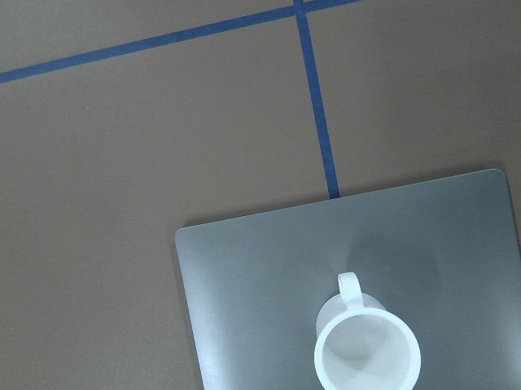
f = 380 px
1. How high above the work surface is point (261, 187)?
about 0.000 m
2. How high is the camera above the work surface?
about 0.354 m
